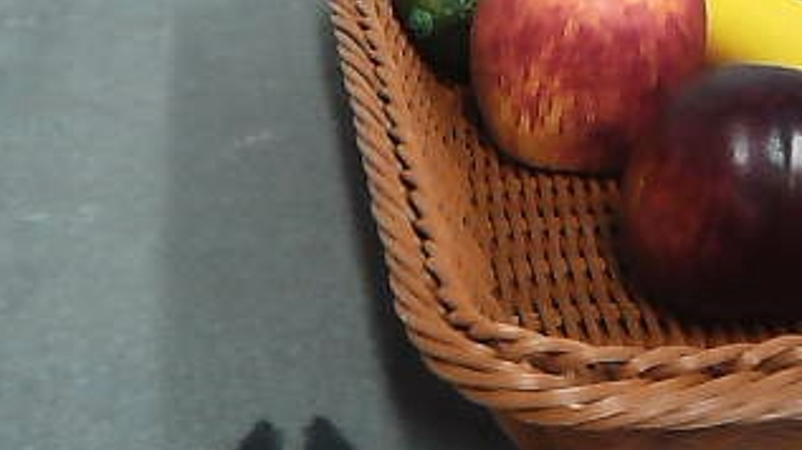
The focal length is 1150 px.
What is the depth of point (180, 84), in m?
0.443
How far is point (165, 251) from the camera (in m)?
0.352
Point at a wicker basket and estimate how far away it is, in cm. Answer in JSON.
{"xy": [681, 380], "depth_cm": 20.9}
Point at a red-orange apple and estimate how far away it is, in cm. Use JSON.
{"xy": [585, 49], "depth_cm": 32.3}
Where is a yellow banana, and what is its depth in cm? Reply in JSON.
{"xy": [745, 1], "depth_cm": 36.2}
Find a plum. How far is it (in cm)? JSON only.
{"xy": [757, 185], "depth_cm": 26.6}
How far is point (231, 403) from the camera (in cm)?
29.5
